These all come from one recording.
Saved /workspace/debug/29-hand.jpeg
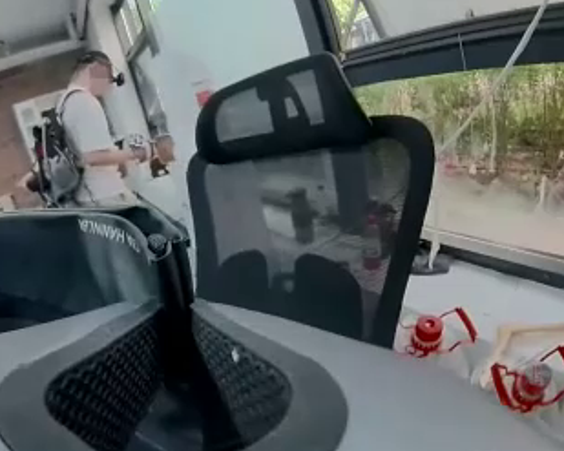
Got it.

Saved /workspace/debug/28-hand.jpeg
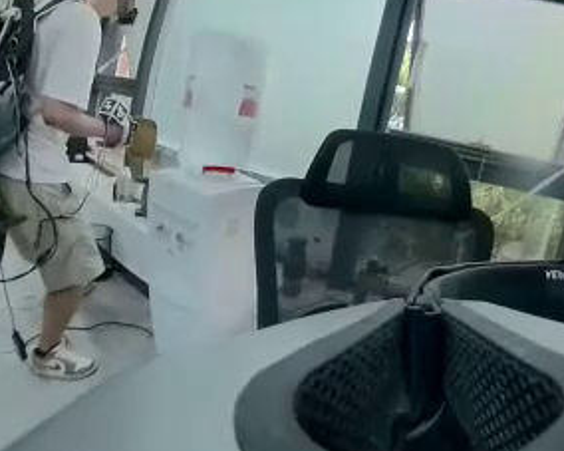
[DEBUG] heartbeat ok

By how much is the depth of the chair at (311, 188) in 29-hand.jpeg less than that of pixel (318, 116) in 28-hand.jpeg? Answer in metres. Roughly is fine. 0.77 metres
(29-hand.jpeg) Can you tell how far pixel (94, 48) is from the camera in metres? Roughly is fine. roughly 2.43 metres
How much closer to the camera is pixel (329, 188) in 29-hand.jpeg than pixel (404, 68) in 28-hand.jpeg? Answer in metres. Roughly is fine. 0.61 metres
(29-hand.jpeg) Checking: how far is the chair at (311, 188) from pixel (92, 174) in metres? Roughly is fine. roughly 1.04 metres
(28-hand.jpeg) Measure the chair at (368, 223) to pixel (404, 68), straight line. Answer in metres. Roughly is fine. roughly 0.91 metres
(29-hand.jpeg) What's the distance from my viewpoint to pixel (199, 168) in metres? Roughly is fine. roughly 0.62 metres
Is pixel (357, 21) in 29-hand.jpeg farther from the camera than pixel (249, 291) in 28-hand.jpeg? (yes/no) no
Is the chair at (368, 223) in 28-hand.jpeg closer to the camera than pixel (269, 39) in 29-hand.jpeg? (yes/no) yes
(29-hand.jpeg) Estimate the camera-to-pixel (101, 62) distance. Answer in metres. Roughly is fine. roughly 0.99 metres
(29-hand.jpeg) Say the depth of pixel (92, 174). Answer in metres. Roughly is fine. roughly 1.02 metres
